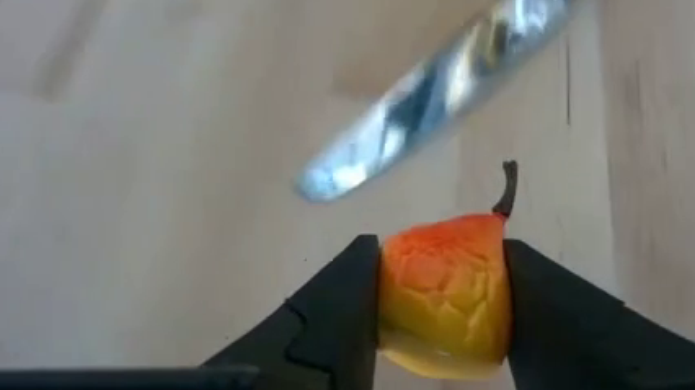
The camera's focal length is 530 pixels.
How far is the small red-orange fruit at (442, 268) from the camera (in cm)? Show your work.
Actual size ≈ 2.2 cm
Endpoints: (381, 267), (508, 271)
Size in pixels = √((508 − 381)² + (271 − 267)²) = 127 px
Depth = focal length × actual size / size in pixels = 530 × 2.2 / 127 = 9.2 cm
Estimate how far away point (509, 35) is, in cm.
18.2
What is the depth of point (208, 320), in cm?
13.9
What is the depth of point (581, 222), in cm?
15.3
